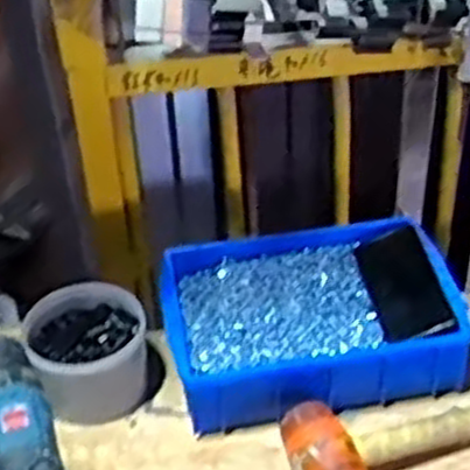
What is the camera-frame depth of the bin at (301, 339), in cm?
96.6
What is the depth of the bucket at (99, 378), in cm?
92.1
